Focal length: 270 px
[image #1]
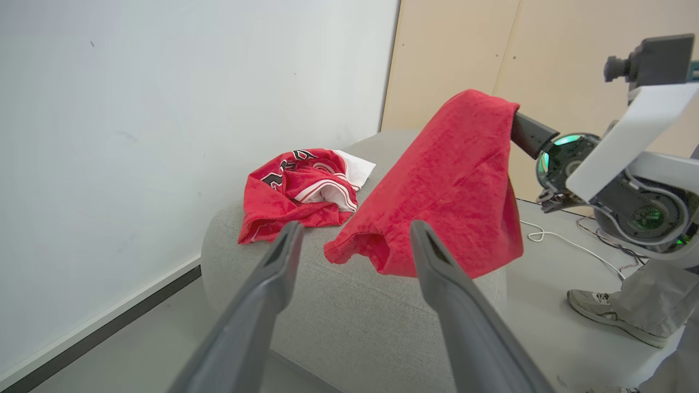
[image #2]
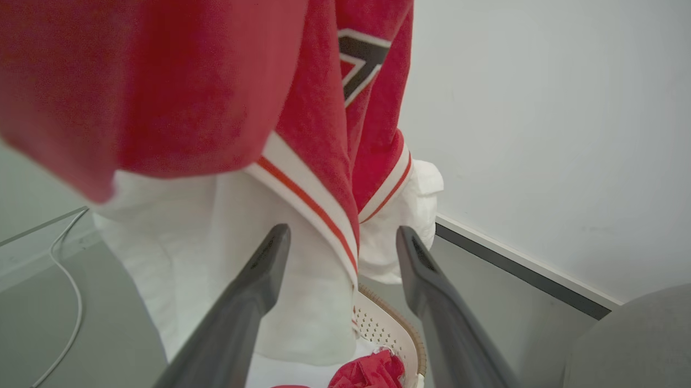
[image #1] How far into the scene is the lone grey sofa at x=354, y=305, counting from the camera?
Looking through the camera, the lone grey sofa at x=354, y=305 is about 388 millimeters away.
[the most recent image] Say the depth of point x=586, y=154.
The distance from the camera to point x=586, y=154 is 488 millimeters.
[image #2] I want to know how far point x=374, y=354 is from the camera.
The estimated depth of point x=374, y=354 from the camera is 408 millimeters.
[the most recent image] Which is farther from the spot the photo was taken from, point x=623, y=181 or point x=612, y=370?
Of the pair point x=623, y=181 and point x=612, y=370, the one farther out is point x=623, y=181.
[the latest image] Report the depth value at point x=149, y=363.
Point x=149, y=363 is at a depth of 460 millimeters.
